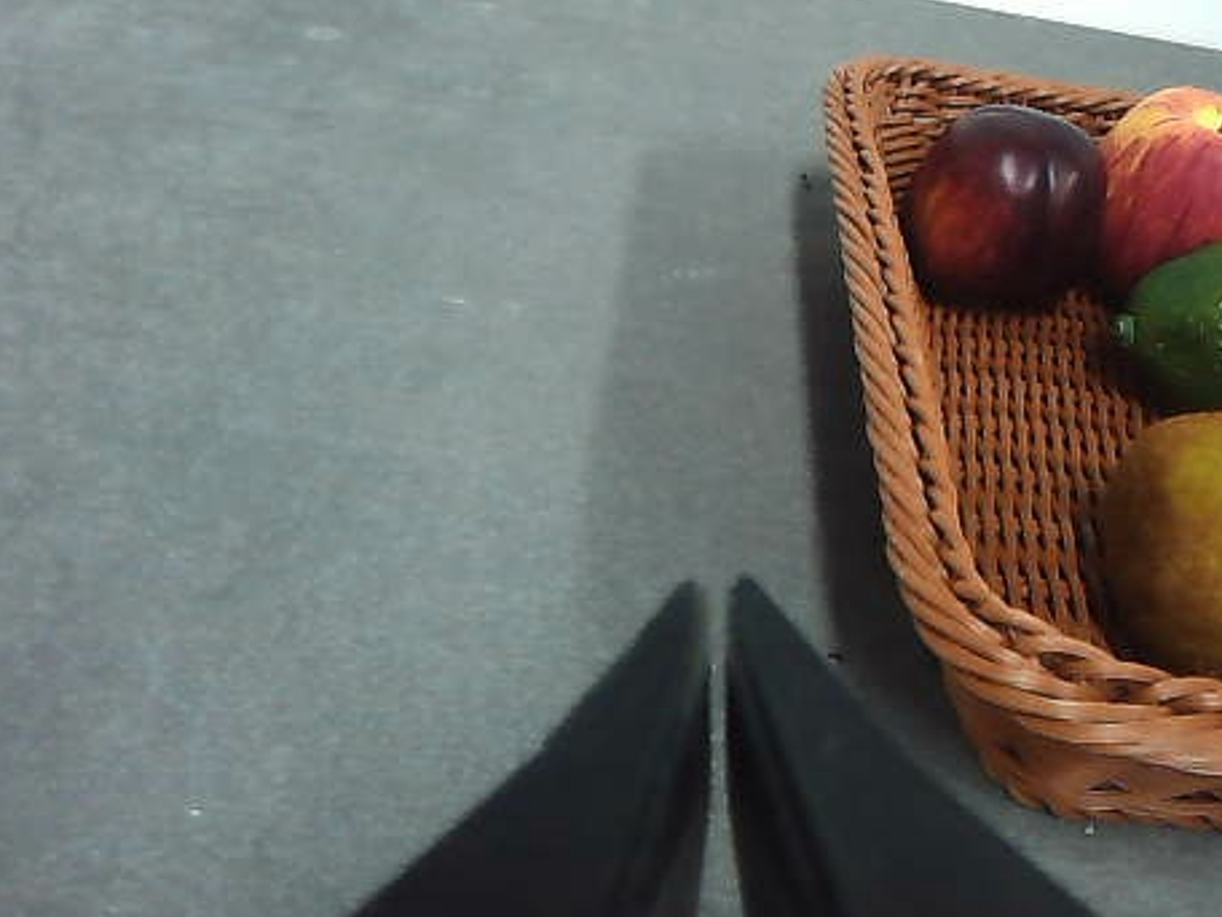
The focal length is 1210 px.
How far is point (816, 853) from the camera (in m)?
0.08
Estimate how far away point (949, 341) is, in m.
0.38
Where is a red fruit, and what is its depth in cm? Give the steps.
Pixel: (1006, 194)
Edges: (1003, 108), (1003, 304)
Size in the image = 304 - 108 = 196 px
True size ≈ 6.2 cm
Depth = focal length × true size / size in the image = 1210 × 6.2 / 196 = 38.3 cm
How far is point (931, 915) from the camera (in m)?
0.07
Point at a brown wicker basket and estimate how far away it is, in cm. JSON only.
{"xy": [1000, 414], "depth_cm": 35.6}
